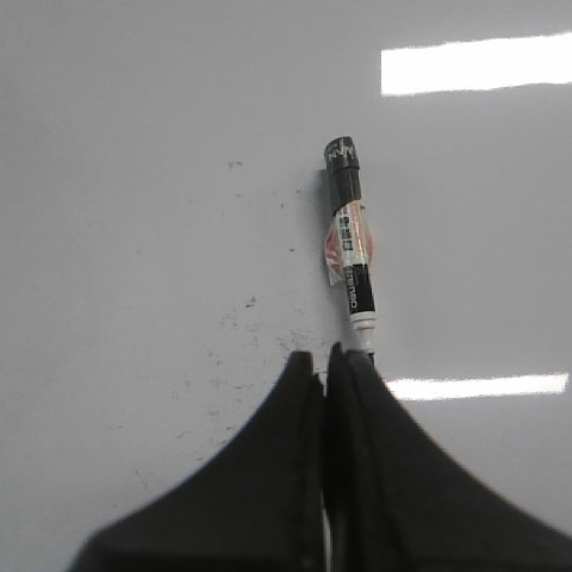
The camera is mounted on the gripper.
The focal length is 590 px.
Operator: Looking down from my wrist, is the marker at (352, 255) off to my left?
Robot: no
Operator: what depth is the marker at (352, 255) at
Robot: roughly 0.336 metres
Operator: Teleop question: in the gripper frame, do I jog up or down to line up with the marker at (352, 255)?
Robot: down
